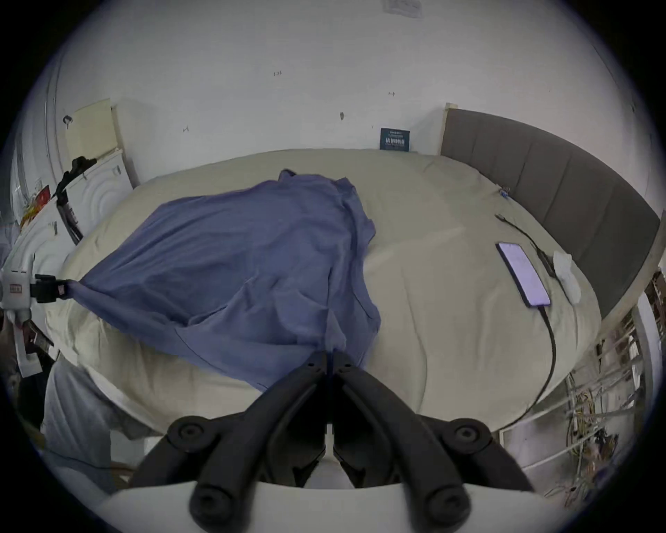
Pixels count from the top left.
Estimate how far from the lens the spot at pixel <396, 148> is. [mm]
It's 999 mm away.
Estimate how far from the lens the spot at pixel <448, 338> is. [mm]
It's 203 mm away.
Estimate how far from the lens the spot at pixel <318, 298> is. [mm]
It's 222 mm away.
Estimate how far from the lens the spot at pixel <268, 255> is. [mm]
It's 272 mm away.
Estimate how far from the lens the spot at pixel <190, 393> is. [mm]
It's 153 mm away.
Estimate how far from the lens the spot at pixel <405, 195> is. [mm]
It's 452 mm away.
